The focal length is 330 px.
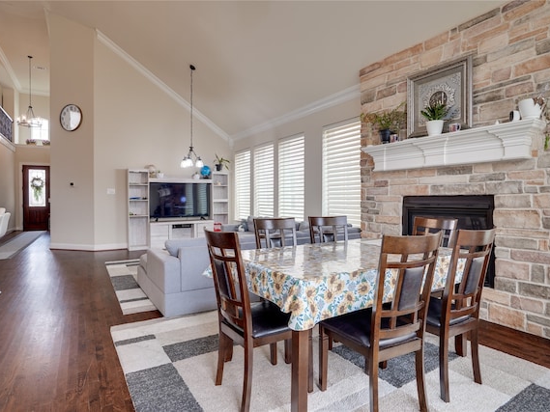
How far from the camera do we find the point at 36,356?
235cm

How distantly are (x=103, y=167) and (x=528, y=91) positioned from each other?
285 inches

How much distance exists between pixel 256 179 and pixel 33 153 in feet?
28.2

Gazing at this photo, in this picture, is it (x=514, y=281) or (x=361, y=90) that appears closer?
(x=514, y=281)

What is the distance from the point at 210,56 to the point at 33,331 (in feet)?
16.2

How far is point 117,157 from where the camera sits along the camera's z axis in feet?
23.7

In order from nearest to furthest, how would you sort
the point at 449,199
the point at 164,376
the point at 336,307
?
the point at 336,307 → the point at 164,376 → the point at 449,199

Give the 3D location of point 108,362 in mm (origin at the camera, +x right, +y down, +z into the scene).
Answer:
(-1172, 1102, 2279)

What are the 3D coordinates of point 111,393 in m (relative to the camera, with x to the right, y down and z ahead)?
(-0.97, 1.11, 1.91)

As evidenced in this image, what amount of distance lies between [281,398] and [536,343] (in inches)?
87.4

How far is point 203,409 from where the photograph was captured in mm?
1779

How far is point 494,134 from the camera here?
301cm

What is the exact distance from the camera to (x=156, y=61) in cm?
695

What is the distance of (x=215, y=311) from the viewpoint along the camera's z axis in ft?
11.0

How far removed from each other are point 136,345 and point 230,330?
1.09 metres

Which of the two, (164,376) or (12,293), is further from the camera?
(12,293)

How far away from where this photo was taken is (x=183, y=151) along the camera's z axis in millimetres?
8106

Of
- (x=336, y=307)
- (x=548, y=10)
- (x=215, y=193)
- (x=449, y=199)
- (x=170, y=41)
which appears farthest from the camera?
(x=215, y=193)

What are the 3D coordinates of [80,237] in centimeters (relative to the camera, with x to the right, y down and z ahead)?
(-418, 68, 694)

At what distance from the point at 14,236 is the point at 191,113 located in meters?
6.15

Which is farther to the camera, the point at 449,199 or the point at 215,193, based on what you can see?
the point at 215,193

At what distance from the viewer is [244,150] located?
8.22 metres

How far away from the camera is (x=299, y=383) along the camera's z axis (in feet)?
5.19
